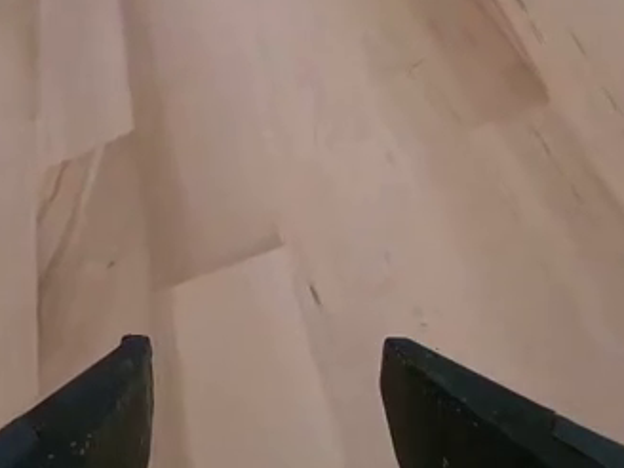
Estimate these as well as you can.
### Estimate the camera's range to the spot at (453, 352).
17.2 cm.

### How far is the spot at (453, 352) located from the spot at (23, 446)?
13.0 cm.

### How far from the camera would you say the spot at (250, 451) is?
16.9 cm.

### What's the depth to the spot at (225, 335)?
19.0 cm.

